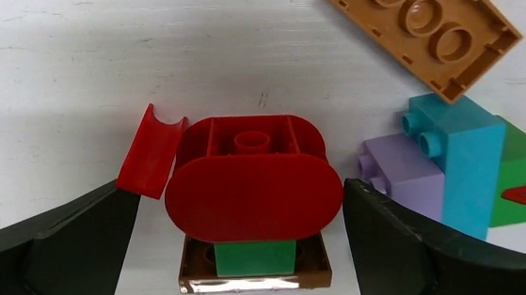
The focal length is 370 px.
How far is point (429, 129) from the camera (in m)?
0.134
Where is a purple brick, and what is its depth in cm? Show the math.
Position in the image: (393, 164)
Opposite edges: (362, 144), (442, 194)
Size in the image = √((442 - 362)² + (194 - 144)²) = 94 px
Real size ≈ 3.7 cm
Distance from the camera = focal length × real size / size in the image = 370 × 3.7 / 94 = 14.6 cm
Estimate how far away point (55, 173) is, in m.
0.160
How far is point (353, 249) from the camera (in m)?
0.134
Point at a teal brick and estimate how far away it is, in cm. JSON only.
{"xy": [460, 135], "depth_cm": 12.3}
